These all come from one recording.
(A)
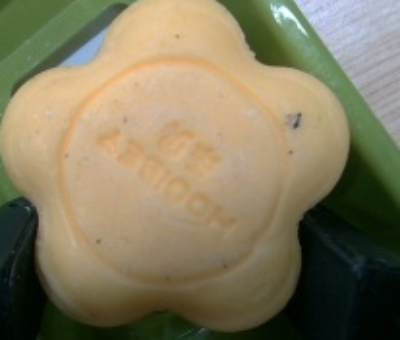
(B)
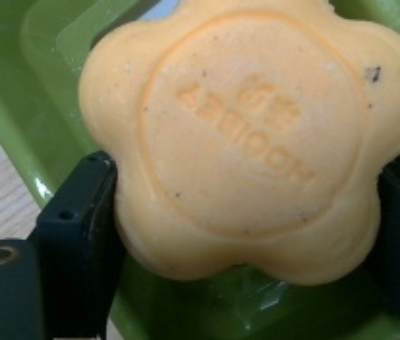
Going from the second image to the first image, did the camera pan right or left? right
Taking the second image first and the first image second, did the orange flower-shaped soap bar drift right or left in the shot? left
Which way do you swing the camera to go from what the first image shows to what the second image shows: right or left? left
